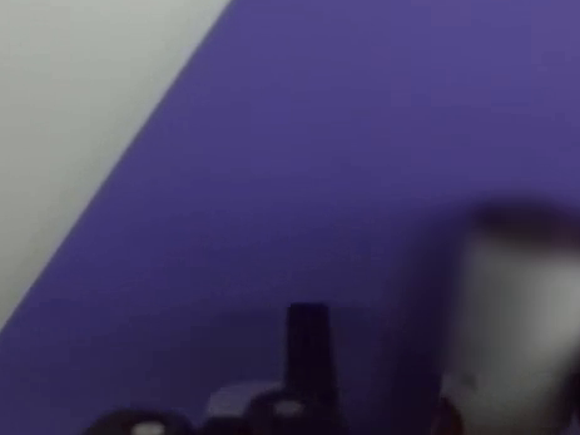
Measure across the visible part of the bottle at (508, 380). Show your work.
True size ≈ 2.4 cm
Opposite edges: (443, 367), (573, 393)
Size in pixels = √((573 - 443)² + (393 - 367)²) = 133 px
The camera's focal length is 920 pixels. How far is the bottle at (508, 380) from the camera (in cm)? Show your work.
Distance from the camera = focal length × true size / size in pixels = 920 × 2.4 / 133 = 16.6 cm
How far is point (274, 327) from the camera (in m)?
0.19
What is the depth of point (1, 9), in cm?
17.7
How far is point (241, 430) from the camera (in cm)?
12.5
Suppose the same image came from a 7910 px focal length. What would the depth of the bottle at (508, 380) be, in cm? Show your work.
Distance from the camera = focal length × true size / size in pixels = 7910 × 2.4 / 133 = 142.7 cm
